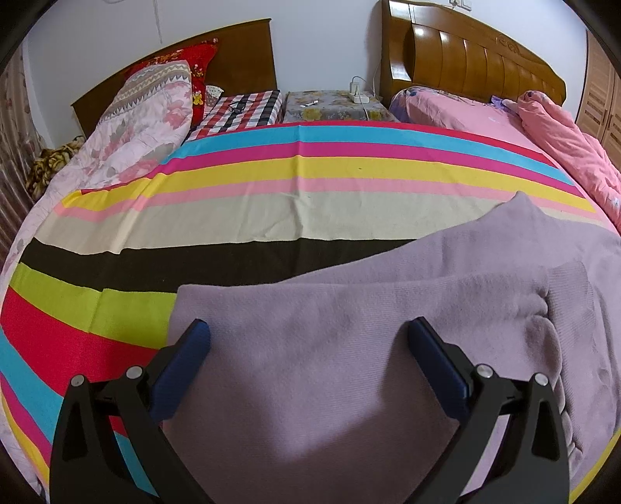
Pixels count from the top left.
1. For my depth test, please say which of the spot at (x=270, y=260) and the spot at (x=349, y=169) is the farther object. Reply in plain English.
The spot at (x=349, y=169) sits farther back.
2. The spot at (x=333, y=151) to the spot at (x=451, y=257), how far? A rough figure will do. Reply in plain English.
They're about 185 millimeters apart.
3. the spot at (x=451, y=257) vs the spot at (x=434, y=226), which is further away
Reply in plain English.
It would be the spot at (x=434, y=226).
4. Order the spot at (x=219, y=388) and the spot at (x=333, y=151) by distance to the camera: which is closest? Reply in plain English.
The nearer one is the spot at (x=219, y=388).
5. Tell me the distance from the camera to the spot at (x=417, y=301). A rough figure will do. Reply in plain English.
Around 112 millimeters.
